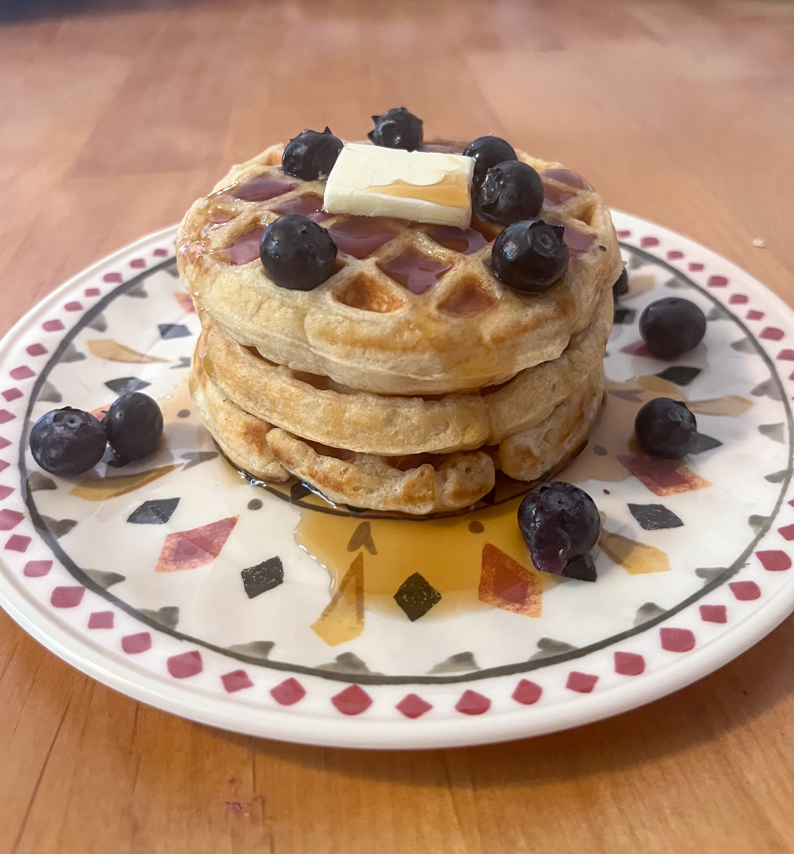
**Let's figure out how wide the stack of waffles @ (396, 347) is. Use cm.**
roughly 9 cm

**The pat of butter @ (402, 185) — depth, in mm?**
roughly 257 mm

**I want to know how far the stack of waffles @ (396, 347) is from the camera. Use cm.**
roughly 24 cm

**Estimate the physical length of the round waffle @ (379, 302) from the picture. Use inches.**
roughly 4 in

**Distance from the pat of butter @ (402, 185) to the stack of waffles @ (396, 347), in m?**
roughly 0.04 m

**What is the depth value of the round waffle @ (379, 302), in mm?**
roughly 245 mm

